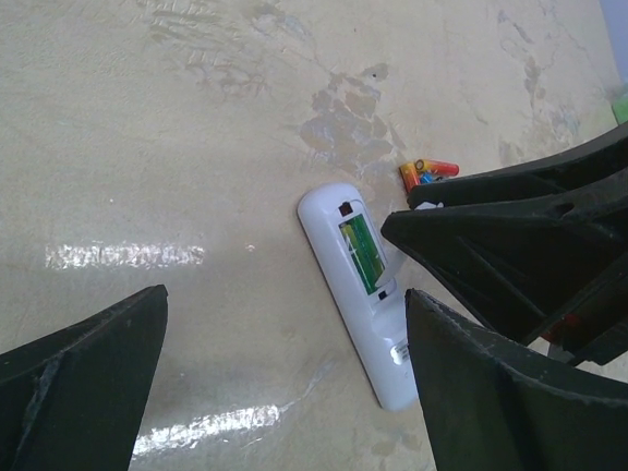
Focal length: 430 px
Prompt: distance camera the surface at (260,286)
[inches]
Response: The distance between the lens and the surface at (260,286) is 9.2 inches.

Prompt: Need to know how much deeper the surface at (164,261) is than the surface at (612,338). [inches]
Response: The depth of the surface at (164,261) minus the depth of the surface at (612,338) comes out to 2.0 inches.

Prompt: Camera-to-surface at (58,23) range, in inches?
Response: Measured from the camera, the surface at (58,23) is 7.9 inches away.

Prompt: Of the surface at (282,149) and the surface at (534,84), which sits deeper in the scene?
Response: Of the surface at (282,149) and the surface at (534,84), the one sitting further away is the surface at (534,84).

Prompt: what depth is the surface at (105,34) at
[inches]
Response: Along the camera's viewing axis, the surface at (105,34) is 8.3 inches out.

Prompt: What is the direct line distance between the surface at (164,261) and the surface at (534,84), in inches?
Response: The real-world distance between the surface at (164,261) and the surface at (534,84) is approximately 18.3 inches.

